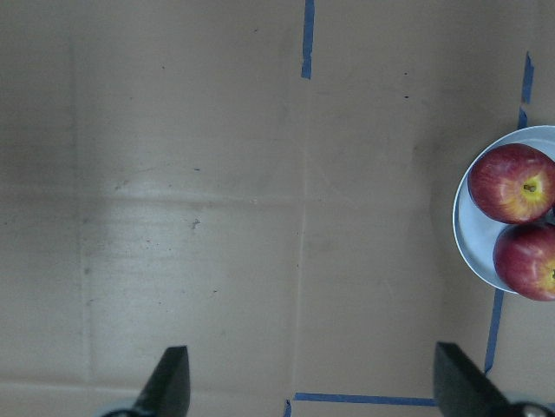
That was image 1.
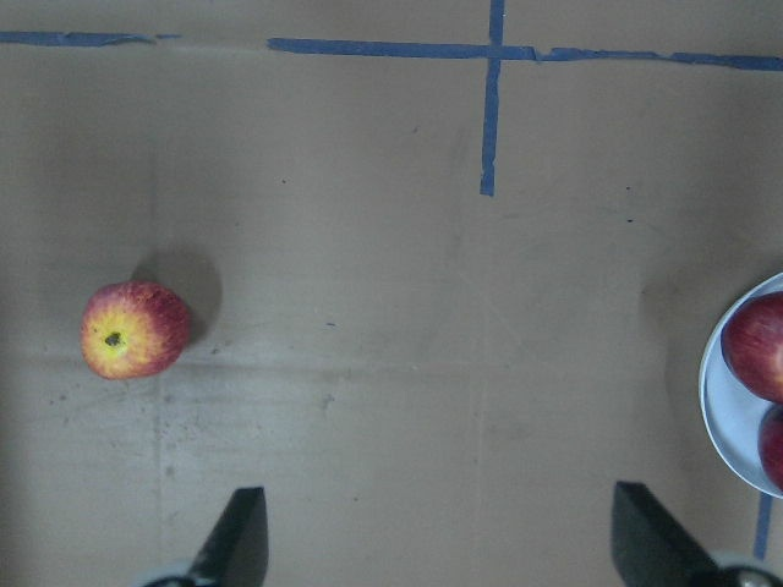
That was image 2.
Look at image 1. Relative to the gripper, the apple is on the right.
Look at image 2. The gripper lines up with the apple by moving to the left.
